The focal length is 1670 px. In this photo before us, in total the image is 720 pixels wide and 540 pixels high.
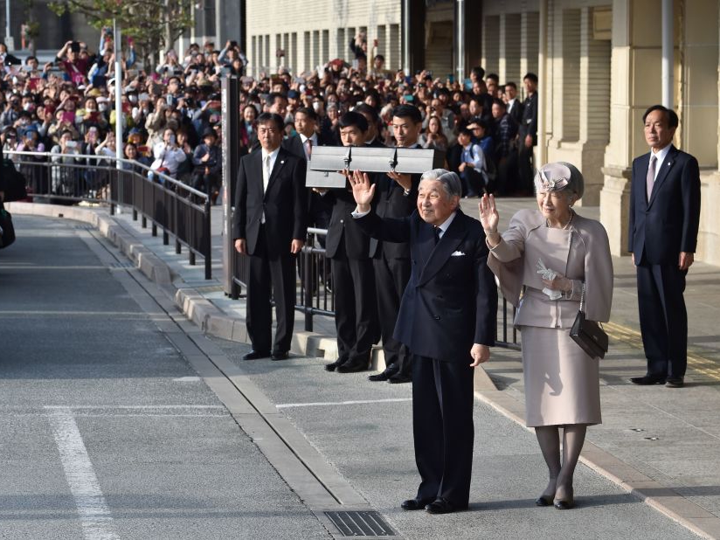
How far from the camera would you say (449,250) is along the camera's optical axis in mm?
7658

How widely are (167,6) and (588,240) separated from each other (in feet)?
163

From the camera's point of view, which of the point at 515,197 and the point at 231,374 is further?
the point at 515,197

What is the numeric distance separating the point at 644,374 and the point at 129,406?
3449 millimetres

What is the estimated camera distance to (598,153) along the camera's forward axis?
24922mm

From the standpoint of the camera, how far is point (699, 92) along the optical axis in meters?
18.1

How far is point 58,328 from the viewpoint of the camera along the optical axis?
14215mm

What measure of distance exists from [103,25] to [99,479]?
50.6 m

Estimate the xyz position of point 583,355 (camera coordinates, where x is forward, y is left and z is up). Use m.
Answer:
(7.59, -1.01, -0.39)

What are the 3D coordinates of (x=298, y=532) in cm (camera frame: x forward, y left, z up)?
(743, 27, -117)

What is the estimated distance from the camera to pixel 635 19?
18545mm

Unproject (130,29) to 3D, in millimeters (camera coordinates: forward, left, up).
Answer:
(55560, 7637, 8015)

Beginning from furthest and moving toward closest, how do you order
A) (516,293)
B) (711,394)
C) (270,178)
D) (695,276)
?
(695,276), (270,178), (711,394), (516,293)

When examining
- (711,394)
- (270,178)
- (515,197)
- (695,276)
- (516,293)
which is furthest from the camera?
(515,197)

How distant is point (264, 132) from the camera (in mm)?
12286

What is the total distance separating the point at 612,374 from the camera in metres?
11.2

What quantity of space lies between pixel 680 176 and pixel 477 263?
362cm

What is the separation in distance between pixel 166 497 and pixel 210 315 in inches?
250

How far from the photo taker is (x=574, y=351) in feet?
24.9

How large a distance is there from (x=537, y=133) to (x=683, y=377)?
51.4 feet

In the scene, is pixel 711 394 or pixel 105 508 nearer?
pixel 105 508

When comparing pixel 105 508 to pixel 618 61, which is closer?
pixel 105 508

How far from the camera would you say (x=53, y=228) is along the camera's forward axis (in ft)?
81.4
